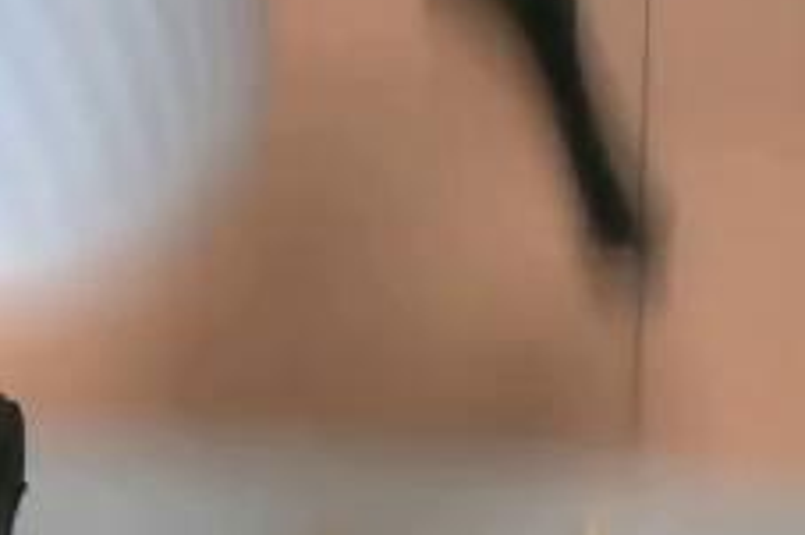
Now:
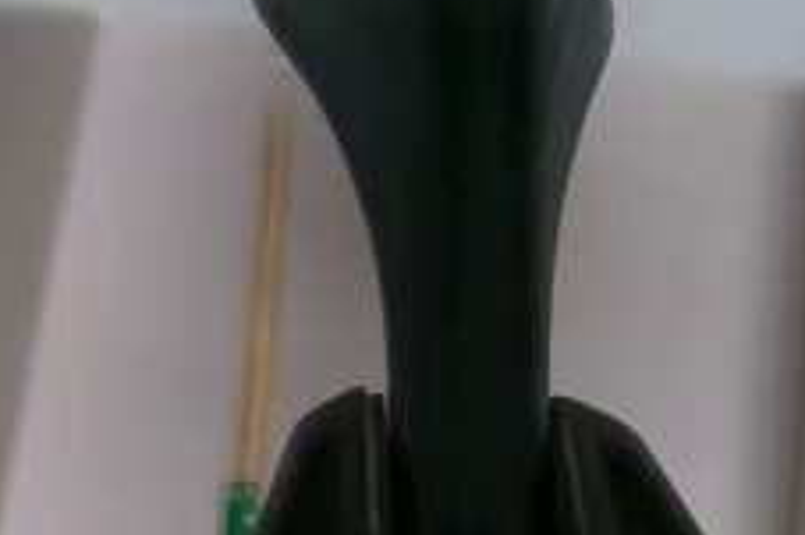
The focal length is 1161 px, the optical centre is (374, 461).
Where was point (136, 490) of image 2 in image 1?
out of view
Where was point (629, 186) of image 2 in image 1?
out of view
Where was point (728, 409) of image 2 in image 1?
out of view
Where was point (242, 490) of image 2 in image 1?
out of view
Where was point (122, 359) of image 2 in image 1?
out of view
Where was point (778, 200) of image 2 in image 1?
out of view
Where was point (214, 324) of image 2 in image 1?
out of view
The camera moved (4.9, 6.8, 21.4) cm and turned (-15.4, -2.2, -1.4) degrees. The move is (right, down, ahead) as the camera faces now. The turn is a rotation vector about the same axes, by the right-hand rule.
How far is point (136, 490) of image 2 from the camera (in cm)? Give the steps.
Same point in image 1: out of view, so can't triangulate
Estimated depth ~ 50.2 cm
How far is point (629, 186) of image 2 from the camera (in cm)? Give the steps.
Same point in image 1: out of view, so can't triangulate
Estimated depth ~ 51.7 cm
